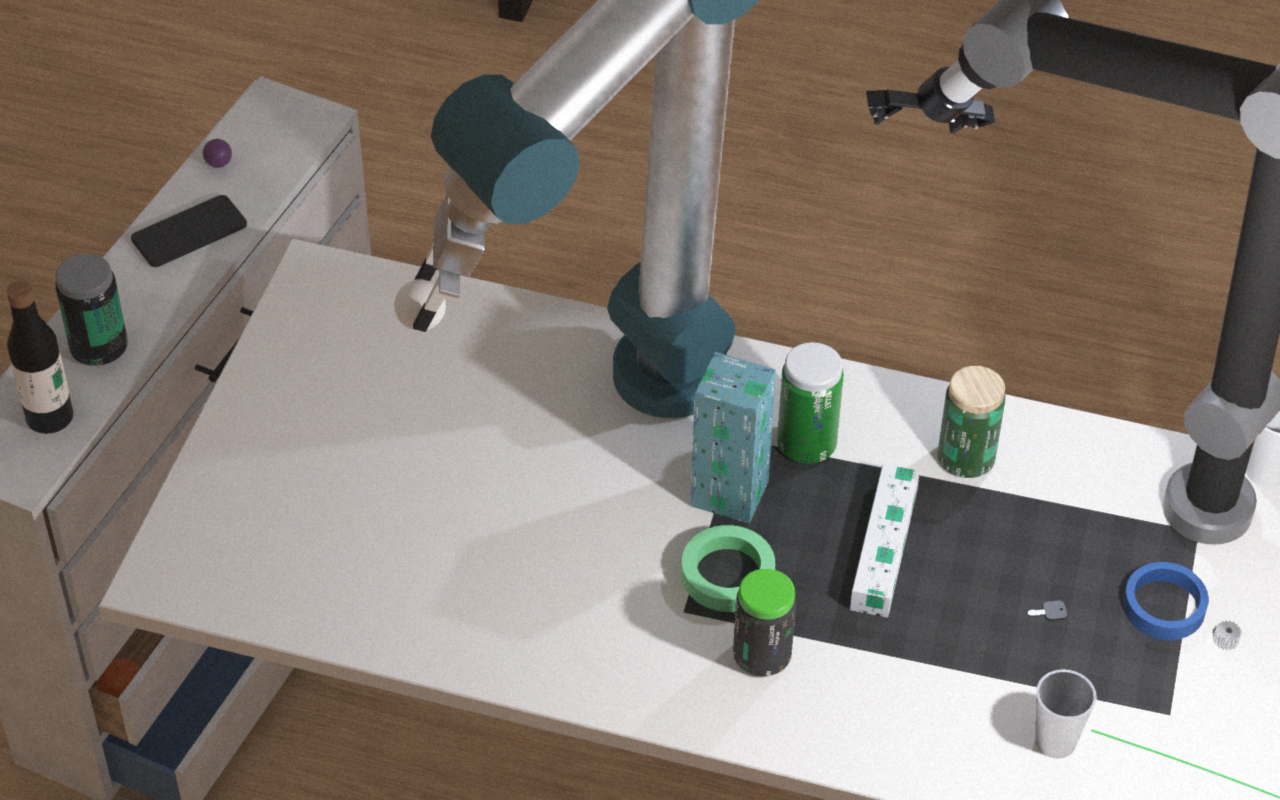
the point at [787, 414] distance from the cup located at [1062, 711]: 0.49 m
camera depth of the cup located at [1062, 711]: 3.00 m
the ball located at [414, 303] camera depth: 2.95 m
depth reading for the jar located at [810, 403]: 3.18 m
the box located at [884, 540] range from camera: 3.14 m
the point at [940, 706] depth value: 3.04 m
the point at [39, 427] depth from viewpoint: 3.36 m
